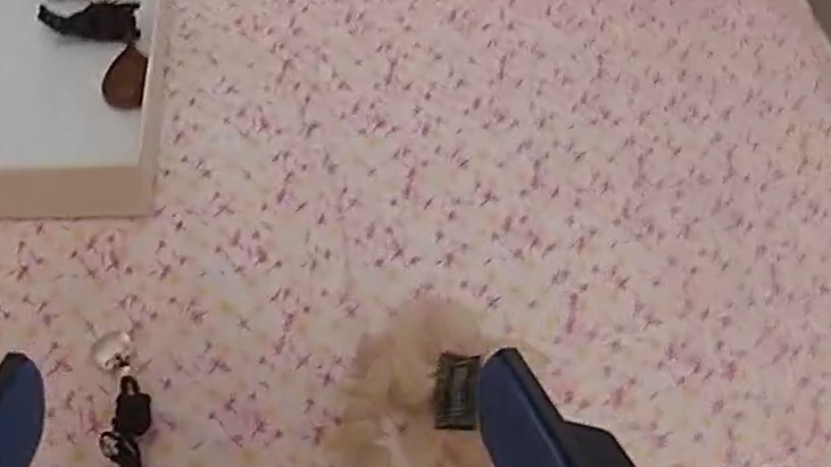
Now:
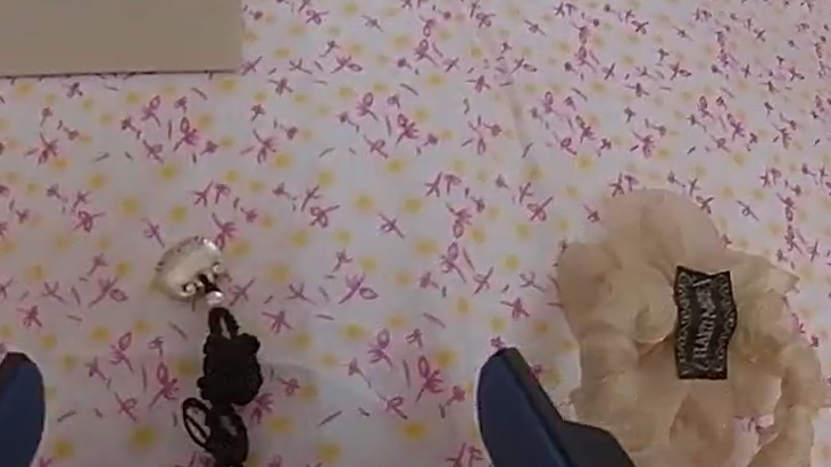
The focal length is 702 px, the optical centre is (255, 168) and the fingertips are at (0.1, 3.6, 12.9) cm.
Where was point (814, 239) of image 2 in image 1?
[593, 324]
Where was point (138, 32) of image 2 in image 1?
[79, 193]
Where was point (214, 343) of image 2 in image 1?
[123, 397]
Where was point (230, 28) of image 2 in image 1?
[144, 188]
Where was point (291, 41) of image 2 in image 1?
[188, 192]
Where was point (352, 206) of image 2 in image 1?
[219, 310]
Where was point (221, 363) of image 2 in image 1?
[126, 409]
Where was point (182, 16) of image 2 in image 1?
[110, 183]
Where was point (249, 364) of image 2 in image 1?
[144, 411]
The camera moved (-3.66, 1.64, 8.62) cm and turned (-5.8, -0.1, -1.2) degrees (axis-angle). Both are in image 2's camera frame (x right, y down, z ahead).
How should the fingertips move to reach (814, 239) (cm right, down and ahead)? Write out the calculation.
In image 1: (593, 324)
Lens distortion: too large to triangulate
Depth: about 15.7 cm
Right of the camera: about 16.4 cm
Down from the camera: about 2.1 cm
From the fingertips = (right, down, depth) - fingertips = (16.4, 2.1, 15.7) - (0.1, 3.6, 12.9) = (16.3, -1.5, 2.8) cm
Between the fingers? no
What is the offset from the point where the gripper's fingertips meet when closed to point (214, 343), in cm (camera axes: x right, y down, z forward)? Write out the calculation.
In image 1: (123, 397)
Lens distortion: too large to triangulate
Depth: about 14.1 cm
Right of the camera = (x - centre x) * depth / focal length = (214 - 255) * 14.1 / 702 = -0.8 cm
Down from the camera = (y - centre y) * depth / focal length = (343 - 168) * 14.1 / 702 = 3.5 cm
From the fingertips = (right, down, depth) - fingertips = (-0.8, 3.5, 14.1) - (0.1, 3.6, 12.9) = (-0.9, -0.1, 1.2) cm
Between the fingers? maybe
